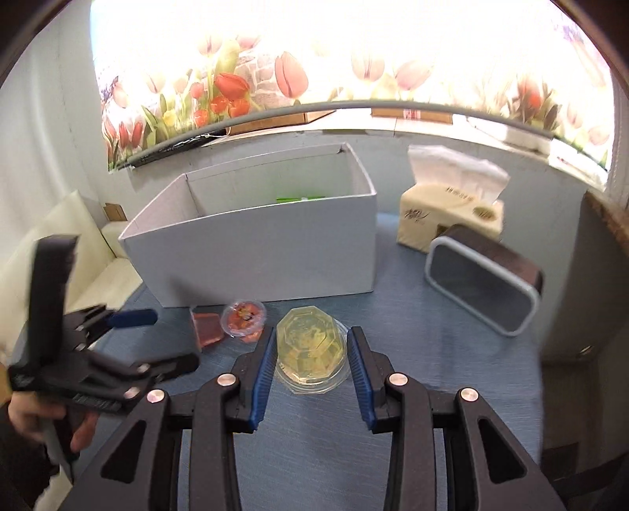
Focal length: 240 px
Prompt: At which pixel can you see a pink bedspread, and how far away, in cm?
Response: not found

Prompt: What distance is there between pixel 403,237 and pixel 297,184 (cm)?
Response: 19.1 cm

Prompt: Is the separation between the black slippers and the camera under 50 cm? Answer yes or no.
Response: black slippers not visible

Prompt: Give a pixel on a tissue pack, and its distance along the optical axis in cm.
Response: 448,212, 24.3 cm

